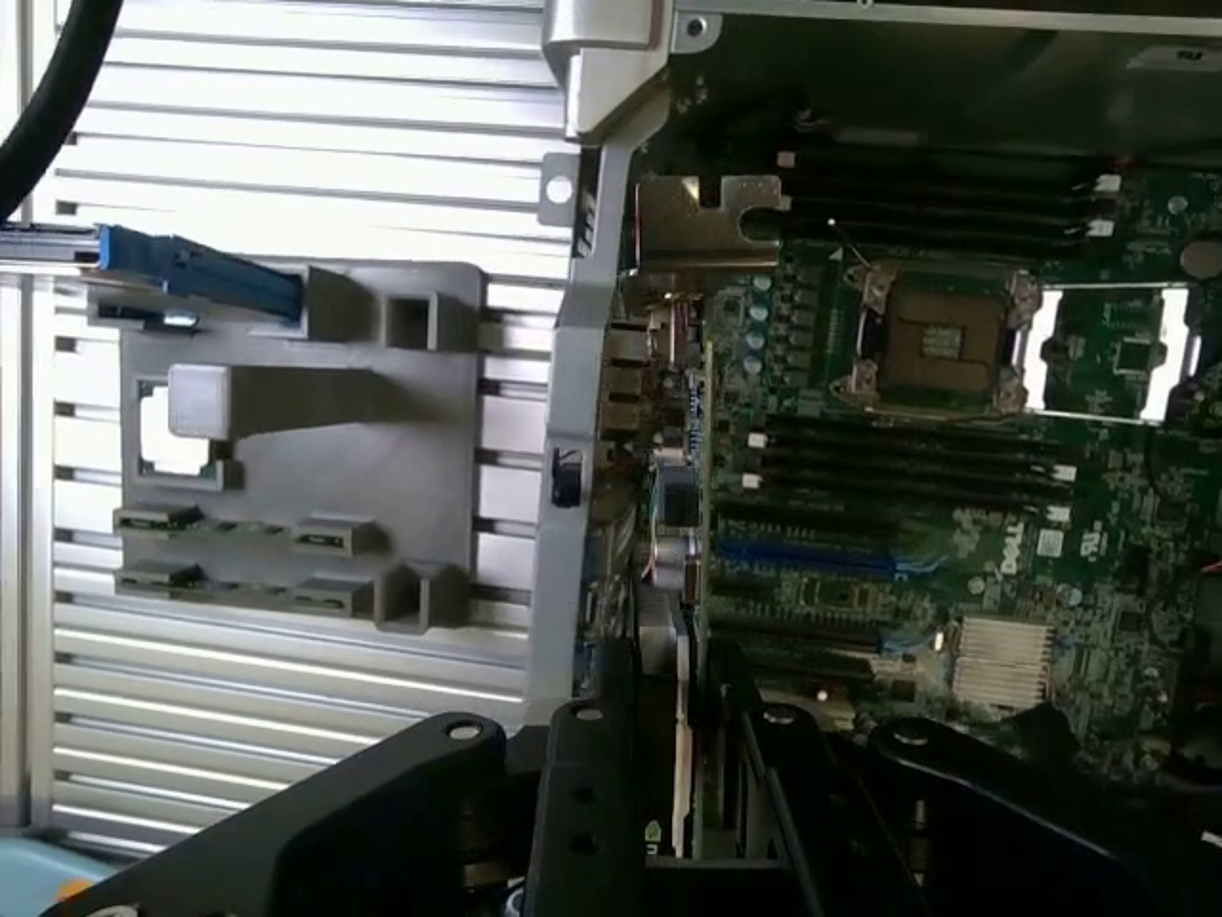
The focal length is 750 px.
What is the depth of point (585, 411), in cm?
24.6
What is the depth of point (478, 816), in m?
0.100
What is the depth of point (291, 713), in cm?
46.0
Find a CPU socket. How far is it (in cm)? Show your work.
Pixel: (940, 329)
Opposite edges: (932, 416), (943, 263)
Size in the image = √((943 − 932)² + (416 − 263)²) = 153 px
True size ≈ 7.5 cm
Distance = focal length × true size / size in the image = 750 × 7.5 / 153 = 36.8 cm
